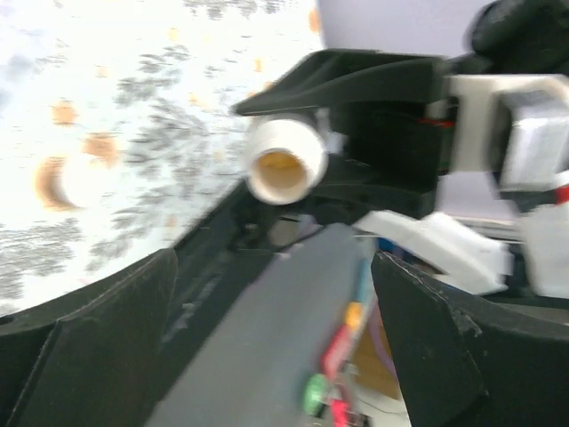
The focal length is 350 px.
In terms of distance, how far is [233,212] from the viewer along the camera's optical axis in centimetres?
43.0

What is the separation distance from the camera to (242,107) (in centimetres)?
21.8

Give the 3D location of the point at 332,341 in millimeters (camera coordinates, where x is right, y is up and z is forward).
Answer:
(116, -264, 738)

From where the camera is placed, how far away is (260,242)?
0.481 meters

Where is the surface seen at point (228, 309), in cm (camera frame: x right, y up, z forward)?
(-6.2, -11.7, 44.0)

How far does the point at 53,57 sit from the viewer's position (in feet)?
0.813

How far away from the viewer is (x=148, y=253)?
33.1 cm

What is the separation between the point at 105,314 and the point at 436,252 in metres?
0.421

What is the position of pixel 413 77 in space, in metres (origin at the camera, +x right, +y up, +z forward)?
(0.072, 0.073, 0.183)

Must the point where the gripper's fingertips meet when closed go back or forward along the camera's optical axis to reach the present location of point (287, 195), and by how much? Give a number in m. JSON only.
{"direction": "forward", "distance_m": 0.049}

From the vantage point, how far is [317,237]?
63.8 centimetres

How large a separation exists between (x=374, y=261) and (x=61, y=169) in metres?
0.239

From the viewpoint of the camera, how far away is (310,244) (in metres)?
0.615

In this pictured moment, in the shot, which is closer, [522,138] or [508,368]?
[508,368]

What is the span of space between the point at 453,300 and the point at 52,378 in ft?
0.308

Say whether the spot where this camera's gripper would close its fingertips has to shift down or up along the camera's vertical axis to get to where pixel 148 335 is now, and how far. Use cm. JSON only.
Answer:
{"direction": "down", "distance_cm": 2.3}

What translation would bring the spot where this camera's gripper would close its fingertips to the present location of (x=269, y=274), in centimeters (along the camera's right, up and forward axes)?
(-1.0, -6.7, 36.5)

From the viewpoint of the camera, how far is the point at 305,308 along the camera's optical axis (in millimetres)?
623

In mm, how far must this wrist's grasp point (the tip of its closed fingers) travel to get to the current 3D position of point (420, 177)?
126

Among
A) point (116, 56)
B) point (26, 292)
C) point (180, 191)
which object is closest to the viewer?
point (26, 292)

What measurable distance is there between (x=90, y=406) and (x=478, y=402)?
0.088 meters

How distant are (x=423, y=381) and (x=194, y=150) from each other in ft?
1.054

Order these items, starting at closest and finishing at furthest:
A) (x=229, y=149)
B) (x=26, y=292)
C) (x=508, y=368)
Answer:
(x=508, y=368)
(x=26, y=292)
(x=229, y=149)

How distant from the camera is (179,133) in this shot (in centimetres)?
35.0

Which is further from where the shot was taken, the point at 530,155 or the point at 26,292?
the point at 26,292

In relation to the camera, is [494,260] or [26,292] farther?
[494,260]

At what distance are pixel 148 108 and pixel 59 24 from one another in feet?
0.293
